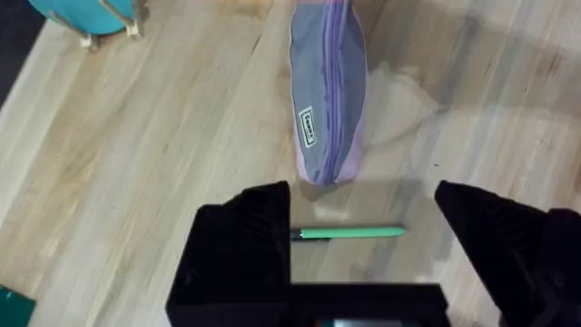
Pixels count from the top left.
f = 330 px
Query: How much distance separates the camera from point (164, 224)? Report lengths in metres.
Result: 0.412 meters.
Query: Using depth, how far is point (546, 61) from the small white label at (309, 126)? Report lengths in metres.
Result: 0.283 meters.
Query: In terms of depth, which comes first from the camera: point (53, 230) or the small white label at (309, 126)?
Result: The small white label at (309, 126).
Query: Point (85, 153) vs point (561, 171): how much deeper into the scene is the first? Report lengths in metres.
Result: 0.088 meters.
